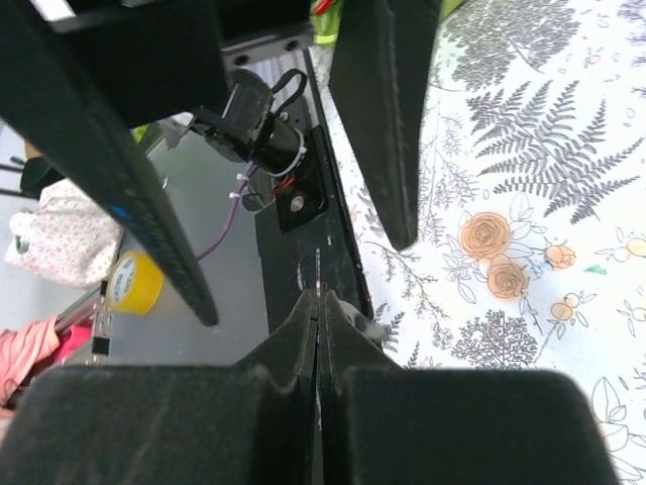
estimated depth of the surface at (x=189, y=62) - 124 mm
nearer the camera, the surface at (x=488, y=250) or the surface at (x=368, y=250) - the surface at (x=488, y=250)
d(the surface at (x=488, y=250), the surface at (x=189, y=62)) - 261 mm
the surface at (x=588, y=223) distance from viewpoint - 272 mm
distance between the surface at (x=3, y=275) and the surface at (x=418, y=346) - 2500 mm
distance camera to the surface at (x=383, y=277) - 364 mm
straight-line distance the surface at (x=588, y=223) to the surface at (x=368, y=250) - 181 mm
